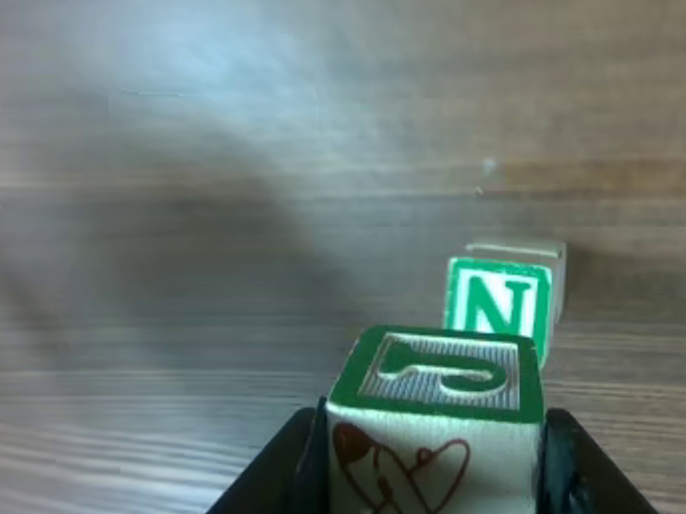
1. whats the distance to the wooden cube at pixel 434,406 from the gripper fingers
1.1 cm
